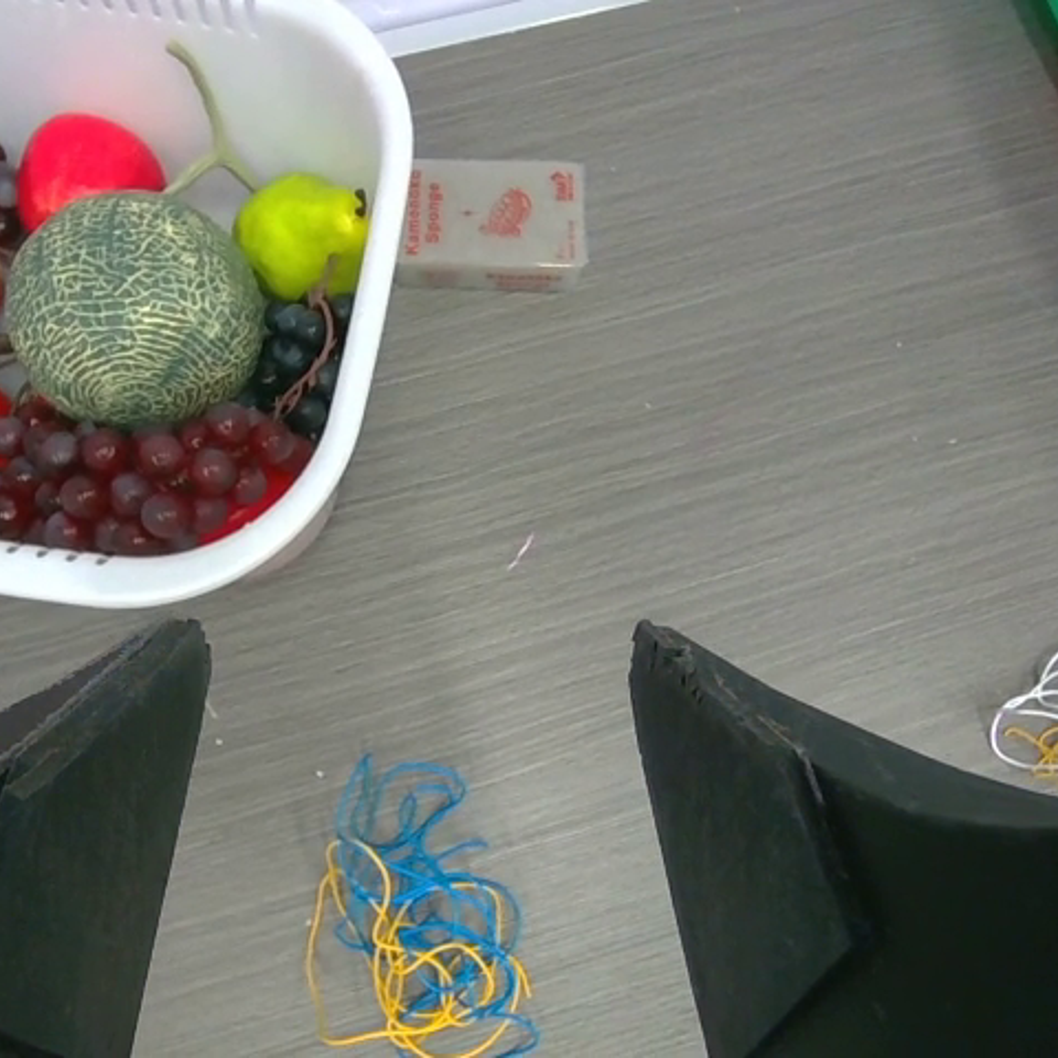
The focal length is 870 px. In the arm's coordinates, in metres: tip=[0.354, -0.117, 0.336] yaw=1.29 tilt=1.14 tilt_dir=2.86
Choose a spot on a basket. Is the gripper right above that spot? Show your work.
Basket: at (309, 89)
Where the gripper would land: (431, 726)
Gap right in the picture ≈ -0.056 m
Gap up in the picture ≈ 0.290 m
Picture right, in the arm's axes = (cos(yaw), sin(yaw)) = (cos(1.29), sin(1.29)) = (0.277, 0.961)
Picture up, in the arm's axes = (-sin(yaw), cos(yaw)) = (-0.961, 0.277)
Move = gap right × picture right + gap up × picture up = -0.056 × (0.277, 0.961) + 0.290 × (-0.961, 0.277) = (-0.294, 0.027) m
Goal = tip + move = (0.354, -0.117) + (-0.294, 0.027) = (0.060, -0.090) m
Distance to move = √((-0.294)² + 0.027²) = 0.295 m
Lined up (within 0.02 m)? 0.295 ≥ 0.02, so no
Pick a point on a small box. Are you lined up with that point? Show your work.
Small box: at (490, 225)
Where the gripper would land: (431, 726)
Gap right in the picture ≈ 0.036 m
Gap up in the picture ≈ 0.274 m
Picture right, in the arm's axes = (cos(yaw), sin(yaw)) = (cos(1.29), sin(1.29)) = (0.277, 0.961)
Picture up, in the arm's axes = (-sin(yaw), cos(yaw)) = (-0.961, 0.277)
Move = gap right × picture right + gap up × picture up = 0.036 × (0.277, 0.961) + 0.274 × (-0.961, 0.277) = (-0.253, 0.110) m
Goal = tip + move = (0.354, -0.117) + (-0.253, 0.110) = (0.101, -0.007) m
Distance to move = √((-0.253)² + 0.110²) = 0.276 m
Lined up (within 0.02 m)? 0.276 ≥ 0.02, so no
